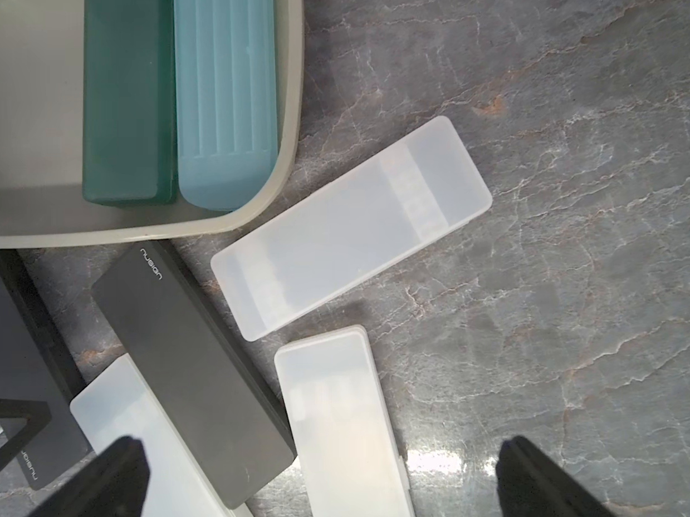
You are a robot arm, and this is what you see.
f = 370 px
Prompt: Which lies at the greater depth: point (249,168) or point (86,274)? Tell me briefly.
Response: It would be point (86,274).

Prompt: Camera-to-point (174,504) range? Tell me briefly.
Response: It's about 274 mm away.

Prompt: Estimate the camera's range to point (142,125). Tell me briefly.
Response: 270 mm, roughly.

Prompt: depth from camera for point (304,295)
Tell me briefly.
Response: 263 mm or so.

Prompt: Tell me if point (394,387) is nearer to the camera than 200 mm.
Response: No

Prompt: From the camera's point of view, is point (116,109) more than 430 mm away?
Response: No

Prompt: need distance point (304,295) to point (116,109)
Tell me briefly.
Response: That's roughly 196 mm.

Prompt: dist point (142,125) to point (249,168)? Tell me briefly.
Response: Approximately 91 mm.

